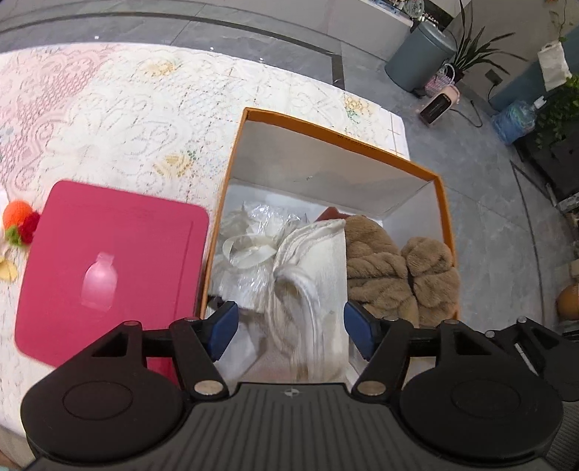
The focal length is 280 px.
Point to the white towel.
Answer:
(319, 259)

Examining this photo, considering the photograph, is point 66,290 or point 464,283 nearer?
point 66,290

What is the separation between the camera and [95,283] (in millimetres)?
127

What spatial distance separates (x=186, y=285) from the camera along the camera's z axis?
0.479 feet

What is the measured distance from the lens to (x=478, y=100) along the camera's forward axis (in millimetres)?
1651

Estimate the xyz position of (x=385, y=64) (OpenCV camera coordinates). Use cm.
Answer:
(55.8, -99.9, 133.3)

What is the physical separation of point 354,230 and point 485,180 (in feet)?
4.988

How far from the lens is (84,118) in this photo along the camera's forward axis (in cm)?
26.7

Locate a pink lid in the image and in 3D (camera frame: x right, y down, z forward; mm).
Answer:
[112, 268], at (-100, 18, 134)

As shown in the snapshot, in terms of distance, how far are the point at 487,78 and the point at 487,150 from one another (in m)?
0.665

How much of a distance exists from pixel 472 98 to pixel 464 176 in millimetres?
1067

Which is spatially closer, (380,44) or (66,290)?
(66,290)

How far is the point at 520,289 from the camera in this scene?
1108 millimetres

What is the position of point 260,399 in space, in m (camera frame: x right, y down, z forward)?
(-0.007, 0.038, 0.056)

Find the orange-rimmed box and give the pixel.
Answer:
(340,138)

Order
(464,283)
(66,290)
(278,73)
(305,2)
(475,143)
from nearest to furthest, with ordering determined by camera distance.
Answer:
(66,290) → (278,73) → (464,283) → (305,2) → (475,143)

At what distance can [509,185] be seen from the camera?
1.419 meters

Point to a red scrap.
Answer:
[333,213]

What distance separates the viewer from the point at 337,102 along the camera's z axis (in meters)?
0.420

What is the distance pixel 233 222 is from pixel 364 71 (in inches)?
53.47

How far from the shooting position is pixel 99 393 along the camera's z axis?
48 mm

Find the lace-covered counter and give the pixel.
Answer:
(115, 115)
